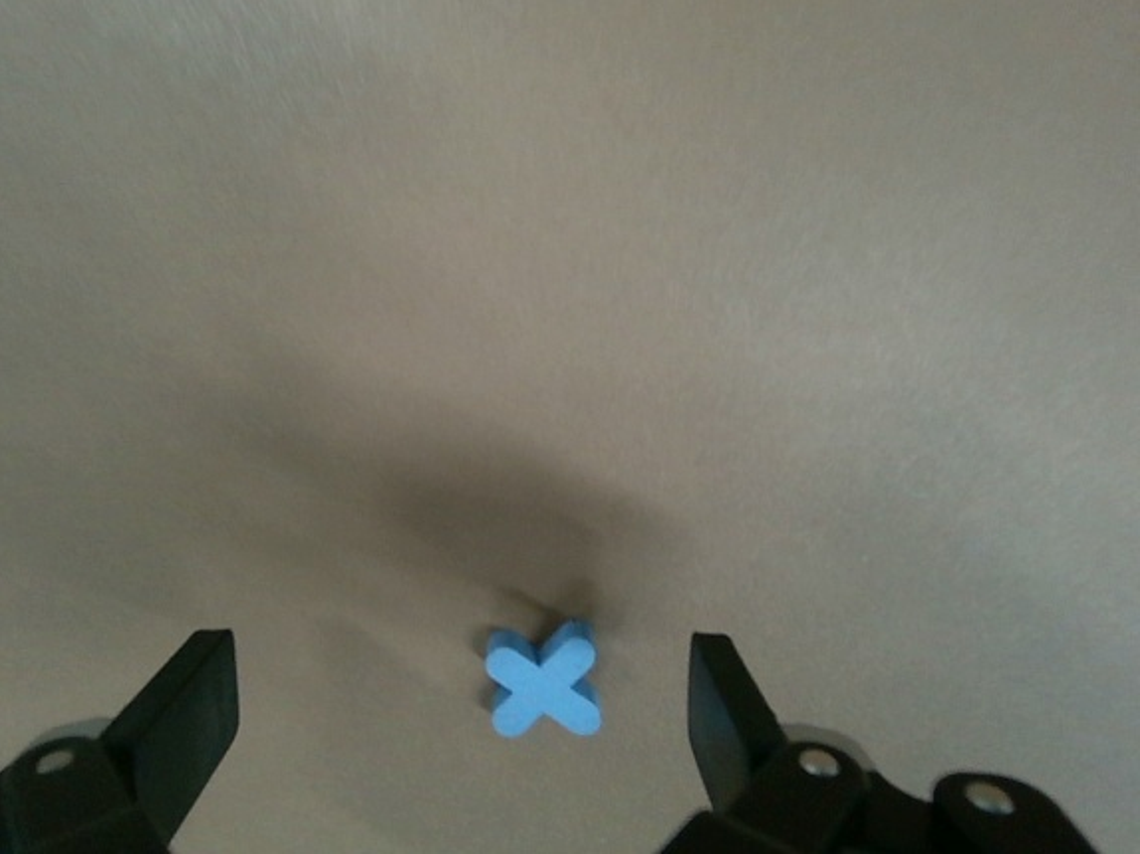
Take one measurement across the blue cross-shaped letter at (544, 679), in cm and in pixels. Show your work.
True size ≈ 2.0 cm
Endpoints: (494, 683), (586, 677)
Size in the image = sqrt((586 - 494)^2 + (683 - 677)^2) = 92 px
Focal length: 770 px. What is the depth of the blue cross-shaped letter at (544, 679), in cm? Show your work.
Distance from the camera = focal length * true size / size in the image = 770 * 2.0 / 92 = 16.7 cm
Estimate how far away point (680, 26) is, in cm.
14.9
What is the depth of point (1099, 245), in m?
0.16
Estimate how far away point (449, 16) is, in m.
0.15
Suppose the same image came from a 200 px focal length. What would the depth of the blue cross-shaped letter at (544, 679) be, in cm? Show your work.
Distance from the camera = focal length * true size / size in the image = 200 * 2.0 / 92 = 4.3 cm
